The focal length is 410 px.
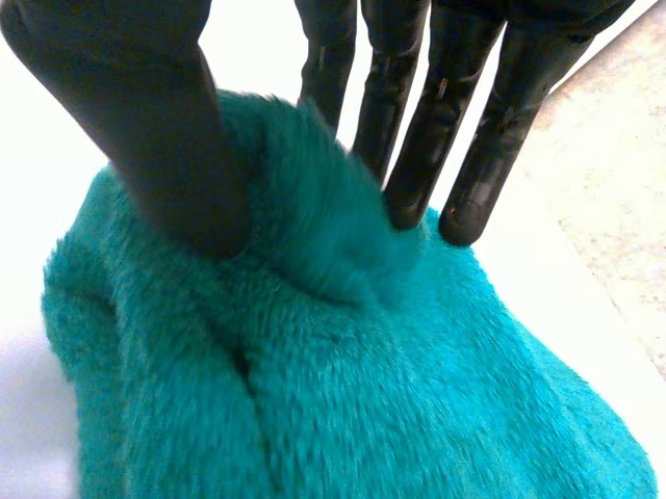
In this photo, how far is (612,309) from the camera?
22.62 inches

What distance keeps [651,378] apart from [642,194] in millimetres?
269

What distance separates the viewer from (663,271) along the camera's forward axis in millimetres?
554

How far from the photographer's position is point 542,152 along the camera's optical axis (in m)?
0.749

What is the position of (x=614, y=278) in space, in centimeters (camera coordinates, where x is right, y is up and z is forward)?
(42.0, -4.7, 59.9)

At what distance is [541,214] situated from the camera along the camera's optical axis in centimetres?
65.4

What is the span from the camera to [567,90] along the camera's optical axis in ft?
2.440

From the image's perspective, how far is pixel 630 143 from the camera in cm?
63.4

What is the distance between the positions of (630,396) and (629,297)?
0.703 feet

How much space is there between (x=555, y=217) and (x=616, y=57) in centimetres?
29.1

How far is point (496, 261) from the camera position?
16.44 inches

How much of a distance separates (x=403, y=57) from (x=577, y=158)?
0.695m

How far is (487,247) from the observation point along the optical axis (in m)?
0.423

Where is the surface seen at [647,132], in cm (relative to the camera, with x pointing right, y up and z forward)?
(48.5, 17.3, 61.8)

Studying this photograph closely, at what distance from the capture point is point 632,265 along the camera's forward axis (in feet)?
1.919

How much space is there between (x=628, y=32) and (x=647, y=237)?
0.367m

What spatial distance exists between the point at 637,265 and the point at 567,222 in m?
0.125

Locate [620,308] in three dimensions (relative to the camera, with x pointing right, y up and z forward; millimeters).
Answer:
(417, -89, 581)
